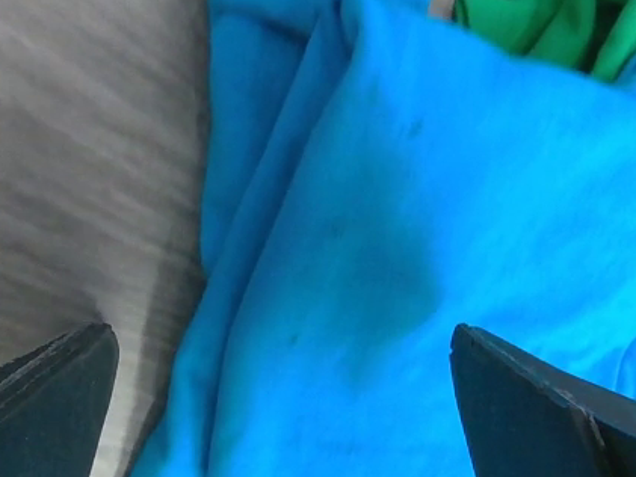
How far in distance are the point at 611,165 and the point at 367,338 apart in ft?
0.298

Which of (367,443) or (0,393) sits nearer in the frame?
(0,393)

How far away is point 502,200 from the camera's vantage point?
16.7 centimetres

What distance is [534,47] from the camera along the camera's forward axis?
0.694ft

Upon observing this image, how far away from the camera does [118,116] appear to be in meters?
0.141

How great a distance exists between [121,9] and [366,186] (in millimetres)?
71

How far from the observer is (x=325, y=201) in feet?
0.477

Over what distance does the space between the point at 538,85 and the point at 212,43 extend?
87mm

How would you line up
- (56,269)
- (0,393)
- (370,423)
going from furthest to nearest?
(370,423) → (56,269) → (0,393)

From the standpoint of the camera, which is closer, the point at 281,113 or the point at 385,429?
the point at 281,113

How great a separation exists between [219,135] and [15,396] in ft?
0.263

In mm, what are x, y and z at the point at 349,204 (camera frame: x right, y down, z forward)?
(8, -8, 148)

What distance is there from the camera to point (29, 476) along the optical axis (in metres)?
0.099

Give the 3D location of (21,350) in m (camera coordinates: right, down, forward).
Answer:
(-0.071, 0.027, 0.138)

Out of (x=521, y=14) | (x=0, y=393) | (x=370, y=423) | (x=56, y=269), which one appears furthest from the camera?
(x=521, y=14)

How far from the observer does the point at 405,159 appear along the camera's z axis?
0.151 meters

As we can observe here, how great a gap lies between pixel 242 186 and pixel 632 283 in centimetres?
13.3

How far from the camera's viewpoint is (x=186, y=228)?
6.23 inches

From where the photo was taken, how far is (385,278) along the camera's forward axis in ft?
0.516

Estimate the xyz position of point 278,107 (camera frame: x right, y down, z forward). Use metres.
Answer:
(-0.010, -0.033, 0.151)

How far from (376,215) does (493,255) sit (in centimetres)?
4.1

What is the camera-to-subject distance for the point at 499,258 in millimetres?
171

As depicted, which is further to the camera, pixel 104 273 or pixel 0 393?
pixel 104 273
